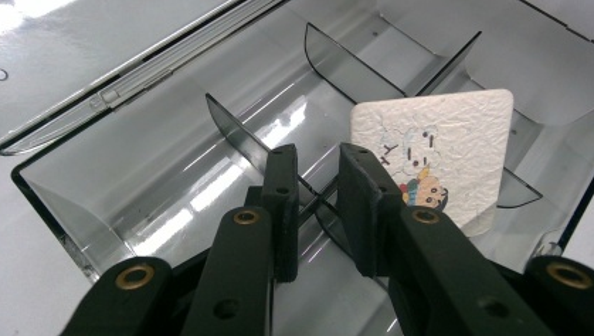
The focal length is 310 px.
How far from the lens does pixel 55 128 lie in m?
0.137

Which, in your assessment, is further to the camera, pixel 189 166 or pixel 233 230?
pixel 189 166

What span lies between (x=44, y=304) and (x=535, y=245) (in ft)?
0.640

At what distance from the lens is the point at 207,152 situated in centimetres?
13.8

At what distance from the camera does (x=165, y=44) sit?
161mm

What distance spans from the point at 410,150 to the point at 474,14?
14.4 centimetres

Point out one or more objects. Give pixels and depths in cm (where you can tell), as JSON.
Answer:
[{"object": "clear divider", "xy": [236, 133]}, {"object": "card", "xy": [441, 126], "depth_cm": 10.3}]

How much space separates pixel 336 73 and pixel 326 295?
10.8 centimetres

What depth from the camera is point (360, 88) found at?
0.519ft

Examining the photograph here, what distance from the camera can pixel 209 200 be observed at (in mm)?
129

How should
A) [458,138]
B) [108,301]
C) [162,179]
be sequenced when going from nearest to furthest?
[108,301] < [458,138] < [162,179]

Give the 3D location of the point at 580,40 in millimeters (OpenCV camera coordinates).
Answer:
(174, -79, 189)

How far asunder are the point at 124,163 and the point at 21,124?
5.2 centimetres

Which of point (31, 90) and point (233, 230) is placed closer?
point (233, 230)

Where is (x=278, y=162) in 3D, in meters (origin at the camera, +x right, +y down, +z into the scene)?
(-0.005, -0.002, 0.091)

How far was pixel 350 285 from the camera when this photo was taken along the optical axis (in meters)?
0.119

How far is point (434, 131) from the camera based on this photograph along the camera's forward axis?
103 millimetres

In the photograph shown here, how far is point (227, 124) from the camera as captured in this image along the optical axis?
12.6 centimetres
